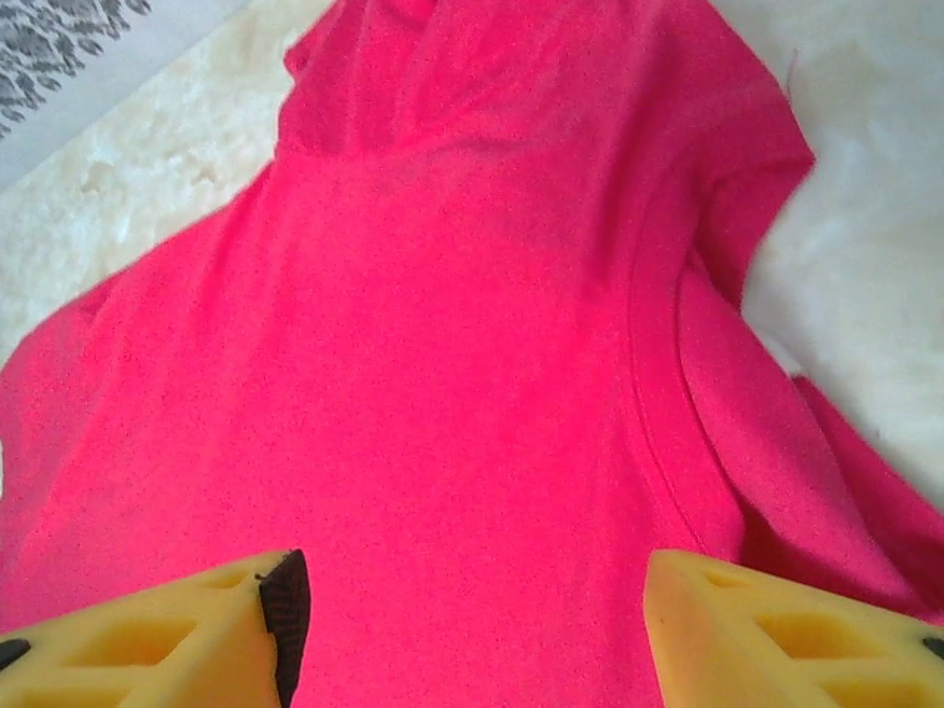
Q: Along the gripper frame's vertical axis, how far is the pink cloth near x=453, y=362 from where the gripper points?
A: 3.8 centimeters down
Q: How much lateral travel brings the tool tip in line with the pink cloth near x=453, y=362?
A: 0.8 centimeters left
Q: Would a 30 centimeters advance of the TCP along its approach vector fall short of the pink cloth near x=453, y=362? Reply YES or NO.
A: NO
